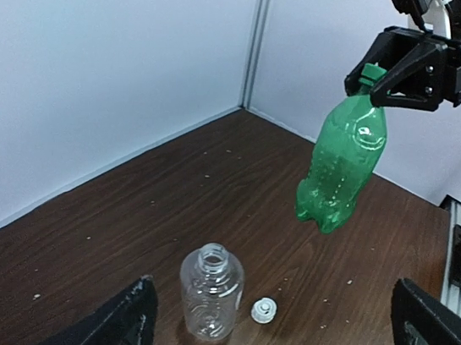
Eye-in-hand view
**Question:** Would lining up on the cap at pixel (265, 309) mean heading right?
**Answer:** no

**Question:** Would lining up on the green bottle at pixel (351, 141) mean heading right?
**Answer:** yes

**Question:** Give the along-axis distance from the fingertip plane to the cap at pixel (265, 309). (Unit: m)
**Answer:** 0.168 m

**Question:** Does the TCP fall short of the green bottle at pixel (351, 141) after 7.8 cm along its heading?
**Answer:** yes

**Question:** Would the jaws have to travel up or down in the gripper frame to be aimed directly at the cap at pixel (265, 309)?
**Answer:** down

